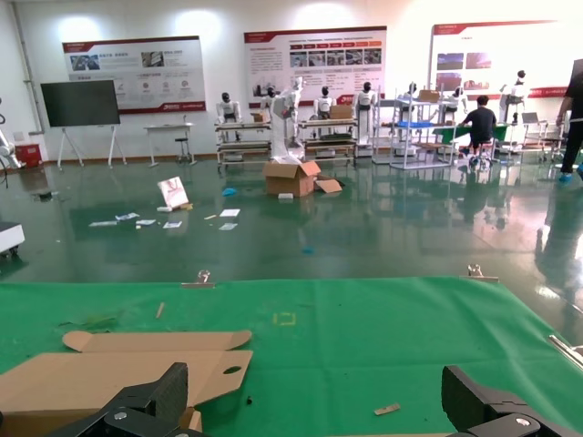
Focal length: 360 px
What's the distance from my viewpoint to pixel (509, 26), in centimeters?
~663.4 centimeters.

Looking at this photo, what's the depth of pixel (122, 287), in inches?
~30.2 inches.

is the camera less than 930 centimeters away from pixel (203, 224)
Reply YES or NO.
YES.

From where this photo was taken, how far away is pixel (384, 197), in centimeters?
~471.4 centimeters.

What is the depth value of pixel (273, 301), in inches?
~27.2 inches.

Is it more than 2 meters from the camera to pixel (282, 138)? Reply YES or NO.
YES.

